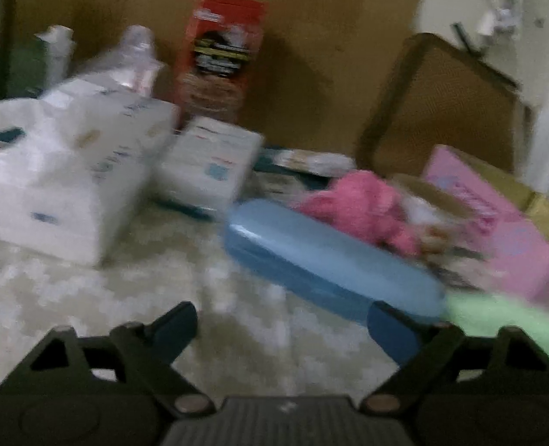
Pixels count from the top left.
<question>Tell me the distance from the viewpoint to the point at (x=155, y=129). Measure in cm.</question>
<answer>22.6 centimeters</answer>
<question>Tell me the distance from the viewpoint to the point at (x=76, y=160). Measure in cm.</question>
<answer>13.5 centimeters</answer>
<question>Tell me the distance from the viewpoint to the point at (x=392, y=90). Measure in cm.</question>
<answer>46.5 centimeters</answer>
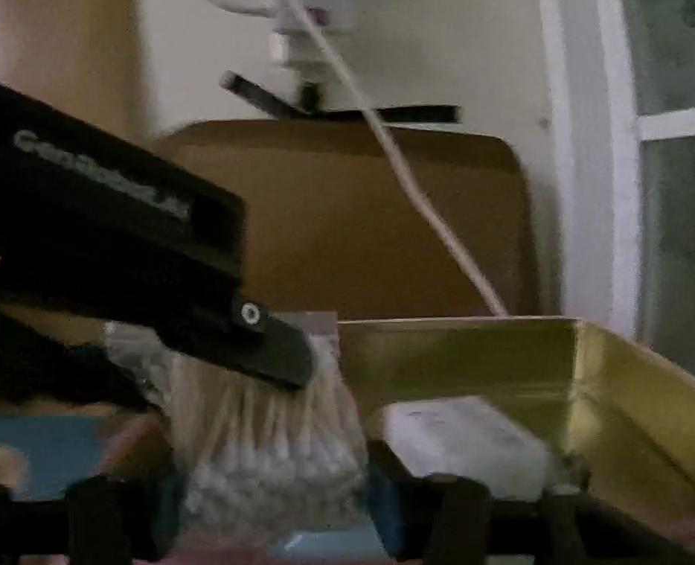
<question>Tell me the distance from the viewpoint to the point at (x=379, y=272). Measure in cm.</question>
<answer>46.7 centimeters</answer>
<question>Tell me the distance from the viewpoint to the point at (x=609, y=83). Measure in cm.</question>
<answer>46.5 centimeters</answer>
<question>Tell me the distance from the viewpoint to the point at (x=455, y=327). Measure in cm.</question>
<answer>42.6 centimeters</answer>
